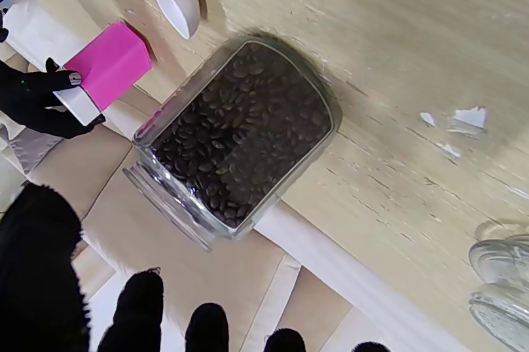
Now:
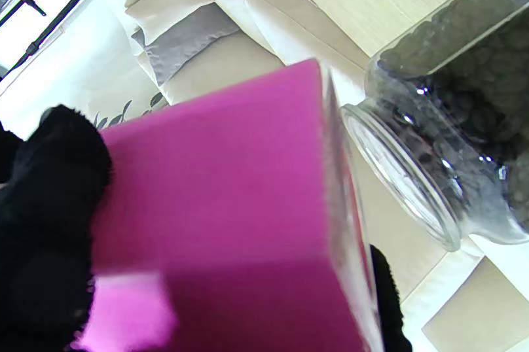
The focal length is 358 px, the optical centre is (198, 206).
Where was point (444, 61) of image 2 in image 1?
[159, 135]
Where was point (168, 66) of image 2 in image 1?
[33, 156]
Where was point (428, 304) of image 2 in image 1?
[273, 314]
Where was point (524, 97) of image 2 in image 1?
[197, 150]
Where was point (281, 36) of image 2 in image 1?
[128, 122]
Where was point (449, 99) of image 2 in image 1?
[163, 156]
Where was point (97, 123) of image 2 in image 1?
out of view
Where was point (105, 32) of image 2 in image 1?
out of view
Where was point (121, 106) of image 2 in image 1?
out of view
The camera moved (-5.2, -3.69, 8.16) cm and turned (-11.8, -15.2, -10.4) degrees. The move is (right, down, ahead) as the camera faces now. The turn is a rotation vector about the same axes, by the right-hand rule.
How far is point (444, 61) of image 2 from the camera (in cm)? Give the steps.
Match in image 1: (159, 135)
Lens distortion: small
With the camera's turn undone = (159, 135) rotated by (11.8, 15.2, 10.4) degrees = (277, 55)
Shift in x = 277 - 444 = -167 px
Pixels from centre = 277 - 198 = 79 px
Depth = (focal length · move right - pixels from centre · move ahead) / shift = (358 · (-5.2) - 79 · 8.16) / (-167) = (-1861.6 - 644.64) / (-167) = -2506.24 / (-167) = 15.0 cm
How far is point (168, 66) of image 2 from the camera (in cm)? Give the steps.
Match in image 1: (33, 156)
Lens distortion: small
With the camera's turn undone = (33, 156) rotated by (11.8, 15.2, 10.4) degrees = (149, 64)
Shift in x = 149 - 168 = -19 px
Pixels from centre = 149 - 198 = -49 px
Depth = (focal length · move right - pixels from centre · move ahead) / shift = (358 · (-5.2) - (-49) · 8.16) / (-19) = (-1861.6 - (-399.84)) / (-19) = -1461.76 / (-19) = 76.9 cm
